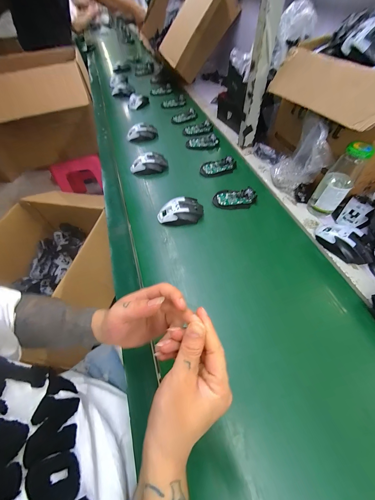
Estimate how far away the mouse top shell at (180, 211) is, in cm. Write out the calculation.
Opposite edges: (157, 213), (203, 209)
Physical span: about 11.6 cm
Span in pixels = sqrt((203 - 157)^2 + (213 - 209)^2) = 46 px
Focal length: about 200 px
Depth = focal length * physical span / span in pixels = 200 * 11.6 / 46 = 50.4 cm
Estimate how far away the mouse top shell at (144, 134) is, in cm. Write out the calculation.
Opposite edges: (127, 135), (157, 131)
Physical span: about 11.4 cm
Span in pixels = sqrt((157 - 127)^2 + (135 - 131)^2) = 30 px
Depth = focal length * physical span / span in pixels = 200 * 11.4 / 30 = 76.0 cm
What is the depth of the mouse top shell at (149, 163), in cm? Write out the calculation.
Opposite edges: (130, 168), (167, 162)
Physical span: about 12.0 cm
Span in pixels = sqrt((167 - 130)^2 + (168 - 162)^2) = 37 px
Depth = focal length * physical span / span in pixels = 200 * 12.0 / 37 = 64.9 cm
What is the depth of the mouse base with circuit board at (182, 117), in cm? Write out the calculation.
Opposite edges: (172, 123), (196, 112)
Physical span: about 10.8 cm
Span in pixels = sqrt((196 - 172)^2 + (123 - 112)^2) = 26 px
Depth = focal length * physical span / span in pixels = 200 * 10.8 / 26 = 83.1 cm
